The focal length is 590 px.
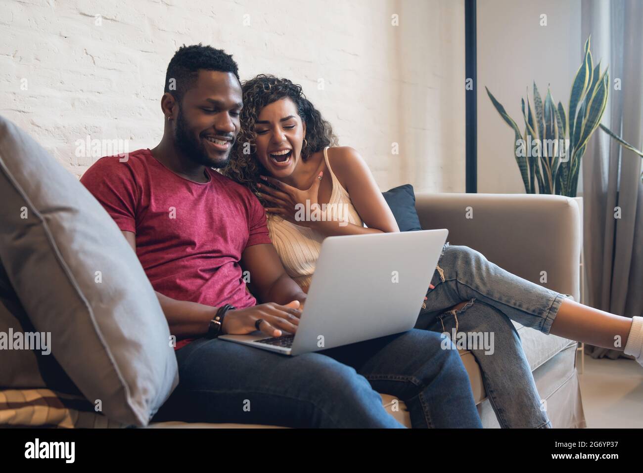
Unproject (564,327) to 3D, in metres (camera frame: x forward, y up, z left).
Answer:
(1.51, -0.23, -0.62)

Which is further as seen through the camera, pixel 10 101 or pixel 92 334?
pixel 10 101

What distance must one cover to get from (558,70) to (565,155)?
57 centimetres

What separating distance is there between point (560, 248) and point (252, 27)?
1350 mm

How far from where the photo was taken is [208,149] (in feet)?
4.74

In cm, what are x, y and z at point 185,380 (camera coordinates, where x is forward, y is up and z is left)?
(104, -25, 24)

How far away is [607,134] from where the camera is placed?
112 inches

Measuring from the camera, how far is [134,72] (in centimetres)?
174

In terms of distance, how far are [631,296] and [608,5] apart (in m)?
1.41

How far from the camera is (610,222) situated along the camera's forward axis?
2838 millimetres

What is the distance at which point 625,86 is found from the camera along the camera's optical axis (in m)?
2.78

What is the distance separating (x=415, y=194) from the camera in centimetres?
246

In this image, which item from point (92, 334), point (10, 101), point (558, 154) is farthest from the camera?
point (558, 154)

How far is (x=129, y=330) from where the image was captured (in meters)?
0.83

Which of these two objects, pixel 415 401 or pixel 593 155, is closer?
pixel 415 401

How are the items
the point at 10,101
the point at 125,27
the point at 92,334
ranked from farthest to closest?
the point at 125,27, the point at 10,101, the point at 92,334

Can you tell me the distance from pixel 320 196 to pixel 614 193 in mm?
1737

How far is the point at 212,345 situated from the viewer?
109 centimetres

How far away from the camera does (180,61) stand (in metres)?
1.48

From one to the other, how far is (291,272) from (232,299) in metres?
0.32

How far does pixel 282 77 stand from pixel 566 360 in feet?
4.80

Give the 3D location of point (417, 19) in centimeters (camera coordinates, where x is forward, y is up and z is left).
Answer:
(310, 114, -50)

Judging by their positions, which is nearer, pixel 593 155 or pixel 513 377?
pixel 513 377
